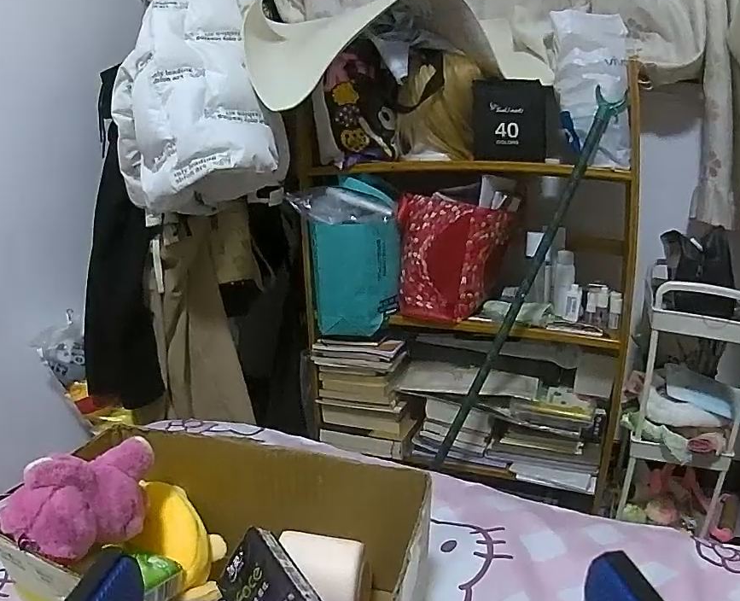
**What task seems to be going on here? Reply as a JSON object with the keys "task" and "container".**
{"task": "putting items into or taking them out of a box", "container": "cardboard box"}

**Find the distance between point [238, 248] and the camera.**
119.0 cm

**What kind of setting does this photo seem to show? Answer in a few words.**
A cluttered room in a home

**Would the pink plush toy located at [73, 498] be more than 50 cm from the camera in this shot? Answer yes or no.**
No

**Given point [492, 271] and the black tissue pack located at [274, 589], return the one closer to the camera.**
The black tissue pack located at [274, 589]

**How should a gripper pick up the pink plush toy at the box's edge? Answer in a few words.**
Squeeze its soft body gently and lift

**Now determine: the yellow plush located at [175, 524] or point [168, 103], which is farther from the camera?**
Point [168, 103]

